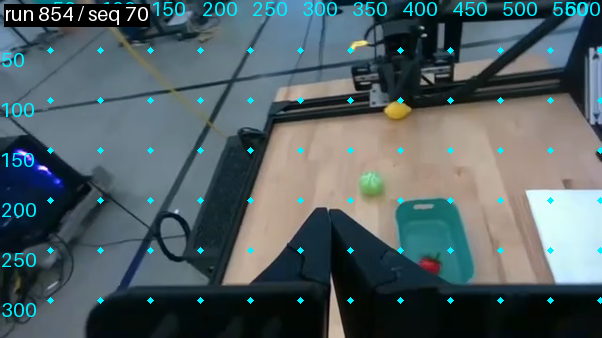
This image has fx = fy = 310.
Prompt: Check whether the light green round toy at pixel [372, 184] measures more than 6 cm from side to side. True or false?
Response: false

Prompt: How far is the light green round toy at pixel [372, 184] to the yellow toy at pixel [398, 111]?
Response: They're about 24.0 cm apart.

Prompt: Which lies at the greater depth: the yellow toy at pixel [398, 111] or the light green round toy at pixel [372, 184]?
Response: That's the yellow toy.

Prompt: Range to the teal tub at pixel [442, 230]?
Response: Looks like 53.8 cm.

